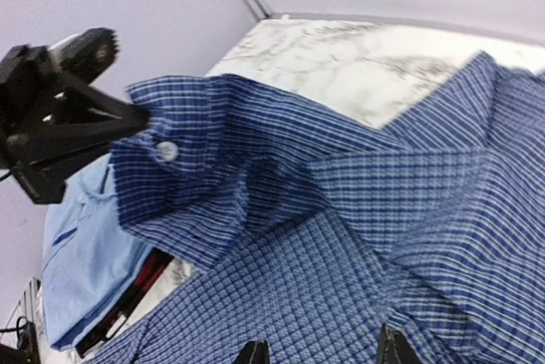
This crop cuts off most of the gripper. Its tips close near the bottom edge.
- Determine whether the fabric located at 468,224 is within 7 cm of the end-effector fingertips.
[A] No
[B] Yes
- [A]
